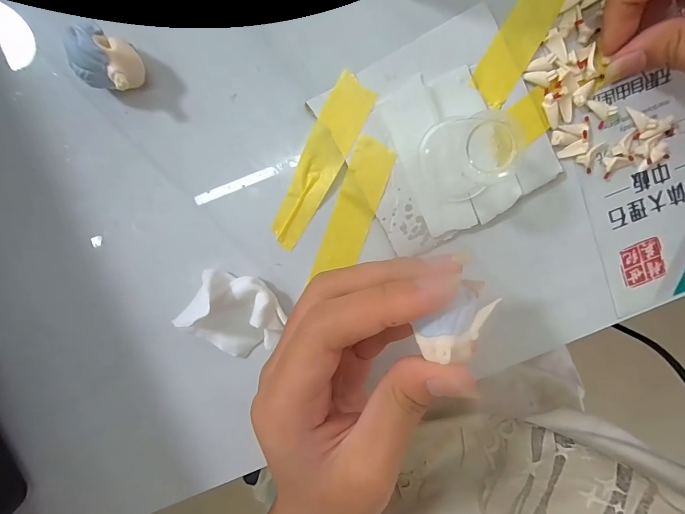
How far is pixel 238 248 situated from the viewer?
0.166 meters

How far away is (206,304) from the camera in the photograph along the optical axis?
149 millimetres

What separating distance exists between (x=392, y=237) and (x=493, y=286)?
0.059 metres

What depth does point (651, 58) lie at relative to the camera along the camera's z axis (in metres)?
0.152

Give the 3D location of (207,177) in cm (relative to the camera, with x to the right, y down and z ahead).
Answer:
(-6.3, -3.7, 16.3)

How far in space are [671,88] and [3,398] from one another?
0.359m

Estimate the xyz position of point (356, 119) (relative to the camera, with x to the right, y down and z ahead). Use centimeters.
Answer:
(0.6, -6.3, 15.8)

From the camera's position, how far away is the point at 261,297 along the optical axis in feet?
0.529

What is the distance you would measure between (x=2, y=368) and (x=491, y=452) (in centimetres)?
28.3

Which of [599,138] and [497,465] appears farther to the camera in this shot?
[497,465]

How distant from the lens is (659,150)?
17.0 centimetres

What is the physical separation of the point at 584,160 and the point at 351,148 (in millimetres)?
114

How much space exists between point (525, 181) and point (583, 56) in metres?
0.063

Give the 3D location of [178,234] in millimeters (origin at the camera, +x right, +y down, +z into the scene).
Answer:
(-76, -10, 160)

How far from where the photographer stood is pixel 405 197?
0.543 feet

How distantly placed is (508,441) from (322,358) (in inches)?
7.47

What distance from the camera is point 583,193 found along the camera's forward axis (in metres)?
0.175

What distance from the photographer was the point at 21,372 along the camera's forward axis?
174mm

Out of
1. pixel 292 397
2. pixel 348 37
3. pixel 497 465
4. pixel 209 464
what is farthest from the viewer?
pixel 497 465

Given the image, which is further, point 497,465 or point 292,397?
point 497,465

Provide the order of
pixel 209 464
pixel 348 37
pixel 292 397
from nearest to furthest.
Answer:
pixel 292 397 < pixel 348 37 < pixel 209 464

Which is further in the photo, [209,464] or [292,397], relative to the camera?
[209,464]

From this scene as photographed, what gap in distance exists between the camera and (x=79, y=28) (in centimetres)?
13.1
